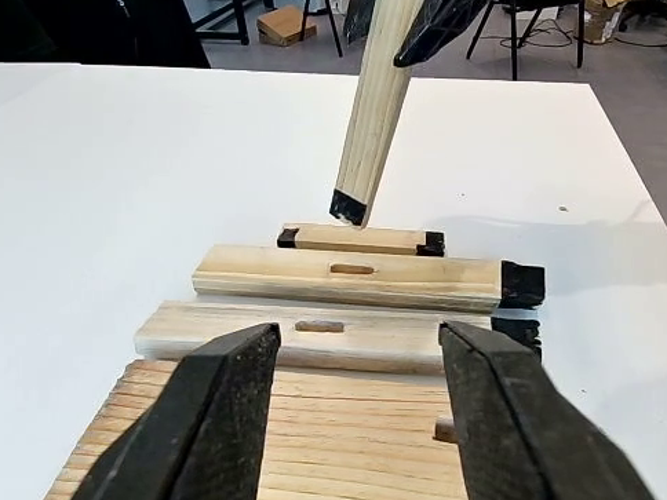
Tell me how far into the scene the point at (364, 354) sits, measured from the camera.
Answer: Approx. 23.9 centimetres
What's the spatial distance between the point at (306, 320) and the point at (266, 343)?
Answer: Approx. 17.2 centimetres
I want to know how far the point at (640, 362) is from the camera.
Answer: Approx. 23.9 centimetres
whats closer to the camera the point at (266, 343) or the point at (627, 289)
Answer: The point at (266, 343)
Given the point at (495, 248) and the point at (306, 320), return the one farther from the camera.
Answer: The point at (495, 248)
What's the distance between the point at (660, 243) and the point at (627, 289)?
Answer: Approx. 7.5 centimetres
